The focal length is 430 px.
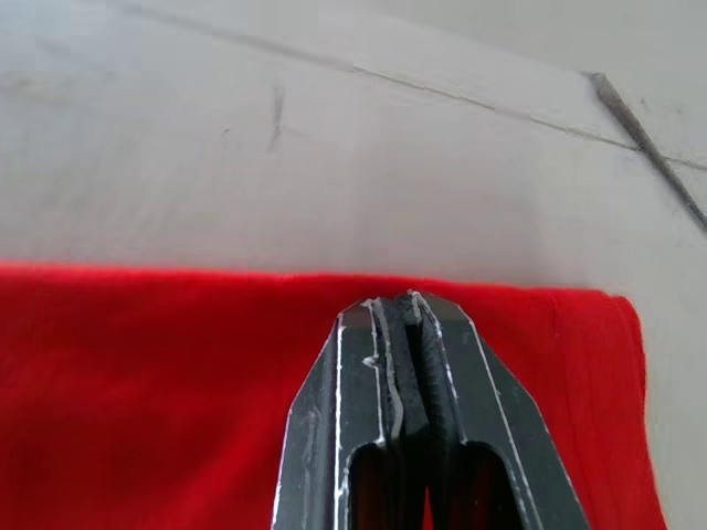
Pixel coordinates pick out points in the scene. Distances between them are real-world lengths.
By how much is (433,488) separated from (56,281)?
0.257ft

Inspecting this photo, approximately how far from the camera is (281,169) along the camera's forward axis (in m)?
0.115

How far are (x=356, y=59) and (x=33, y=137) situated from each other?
0.296 feet

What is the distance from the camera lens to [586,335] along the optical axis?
4.74 inches

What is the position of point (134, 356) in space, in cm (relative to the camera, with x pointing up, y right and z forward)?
(-1.8, -4.3, 8.5)

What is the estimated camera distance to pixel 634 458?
0.114 m

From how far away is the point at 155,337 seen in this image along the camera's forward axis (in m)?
0.086

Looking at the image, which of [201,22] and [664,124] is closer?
[201,22]

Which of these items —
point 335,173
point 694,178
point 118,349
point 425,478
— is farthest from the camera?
point 694,178

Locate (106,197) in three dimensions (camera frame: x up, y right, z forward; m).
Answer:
(0.015, -0.058, 0.100)

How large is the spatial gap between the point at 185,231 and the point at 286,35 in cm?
6.9

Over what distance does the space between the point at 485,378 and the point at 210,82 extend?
10.3cm

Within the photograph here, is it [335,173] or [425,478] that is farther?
[335,173]

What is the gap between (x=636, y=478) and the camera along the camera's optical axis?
114 mm

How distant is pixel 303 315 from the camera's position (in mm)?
93

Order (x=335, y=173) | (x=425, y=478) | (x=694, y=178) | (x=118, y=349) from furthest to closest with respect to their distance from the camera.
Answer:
1. (x=694, y=178)
2. (x=335, y=173)
3. (x=118, y=349)
4. (x=425, y=478)

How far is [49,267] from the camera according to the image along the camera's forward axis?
0.085 meters

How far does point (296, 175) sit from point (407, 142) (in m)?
0.037

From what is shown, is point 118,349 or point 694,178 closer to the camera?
point 118,349

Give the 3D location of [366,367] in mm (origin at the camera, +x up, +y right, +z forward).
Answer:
(-16, 2, 65)

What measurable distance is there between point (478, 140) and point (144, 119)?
3.94 inches

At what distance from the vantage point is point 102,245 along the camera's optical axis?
9.6 cm

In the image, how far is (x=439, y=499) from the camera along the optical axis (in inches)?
2.41
